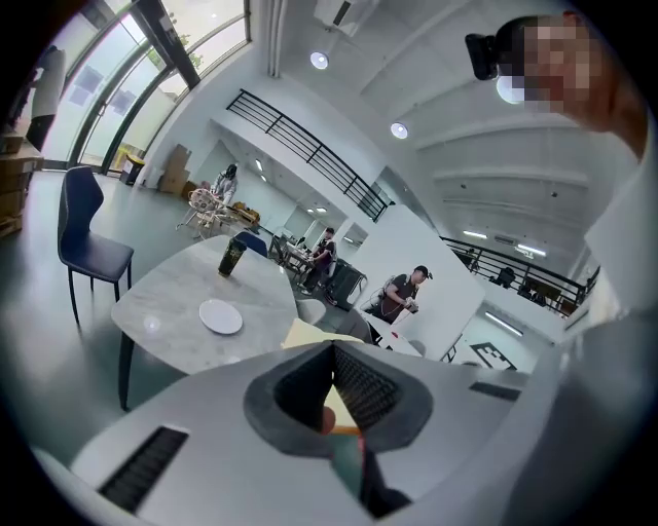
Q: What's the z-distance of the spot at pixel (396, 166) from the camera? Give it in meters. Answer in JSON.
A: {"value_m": 4.55}
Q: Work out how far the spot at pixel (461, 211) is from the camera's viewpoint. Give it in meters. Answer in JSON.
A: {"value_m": 5.10}
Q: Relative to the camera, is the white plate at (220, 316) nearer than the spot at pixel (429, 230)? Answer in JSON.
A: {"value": true}
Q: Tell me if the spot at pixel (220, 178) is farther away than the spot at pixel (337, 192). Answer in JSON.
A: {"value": false}
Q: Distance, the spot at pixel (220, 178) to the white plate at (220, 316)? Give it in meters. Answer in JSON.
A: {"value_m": 3.32}
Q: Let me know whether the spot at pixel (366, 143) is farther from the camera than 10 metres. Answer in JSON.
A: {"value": false}
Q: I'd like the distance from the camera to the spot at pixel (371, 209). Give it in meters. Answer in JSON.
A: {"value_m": 4.95}
